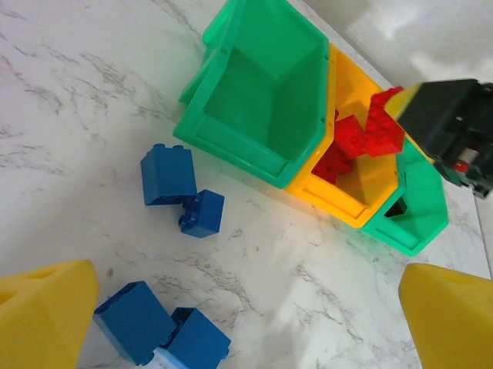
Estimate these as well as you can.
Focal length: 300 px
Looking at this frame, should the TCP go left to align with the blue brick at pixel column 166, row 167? yep
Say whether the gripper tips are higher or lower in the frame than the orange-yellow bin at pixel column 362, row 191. lower
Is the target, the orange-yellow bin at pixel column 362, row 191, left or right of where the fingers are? right
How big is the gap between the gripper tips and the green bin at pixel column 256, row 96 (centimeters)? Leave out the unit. 29.3
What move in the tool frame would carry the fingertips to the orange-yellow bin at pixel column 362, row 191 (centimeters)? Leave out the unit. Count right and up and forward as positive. [13.5, -11.4, 24.4]
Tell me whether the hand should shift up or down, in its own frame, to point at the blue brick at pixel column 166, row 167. down
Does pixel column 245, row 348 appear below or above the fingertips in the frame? below
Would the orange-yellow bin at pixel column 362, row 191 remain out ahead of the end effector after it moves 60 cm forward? nope
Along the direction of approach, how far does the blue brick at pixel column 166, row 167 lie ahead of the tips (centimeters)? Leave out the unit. 13.5
